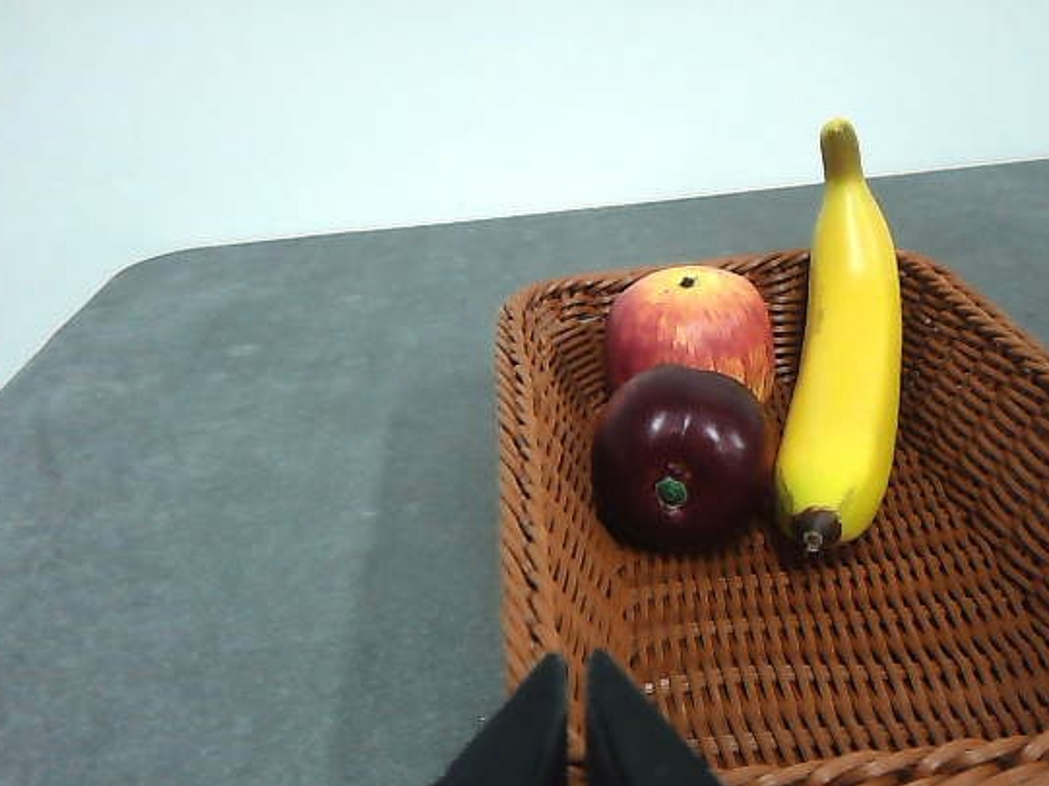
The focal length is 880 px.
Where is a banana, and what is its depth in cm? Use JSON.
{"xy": [836, 455], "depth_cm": 28.9}
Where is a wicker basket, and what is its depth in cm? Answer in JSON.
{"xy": [956, 678], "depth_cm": 25.8}
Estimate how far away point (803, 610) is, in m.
0.29
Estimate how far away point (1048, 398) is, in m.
0.29
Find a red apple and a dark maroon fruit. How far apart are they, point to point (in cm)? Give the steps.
Red apple: pixel (689, 315), depth ≈ 33.4 cm
Dark maroon fruit: pixel (681, 464), depth ≈ 28.7 cm
Offset across the image ≈ 5.7 cm
Depth offset = 33.4 - 28.7 = 4.7 cm
Straight-line distance = √(offset across the image² + depth offset²) = √(5.7² + 4.7²) = 7.4 cm
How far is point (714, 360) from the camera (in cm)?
33.0
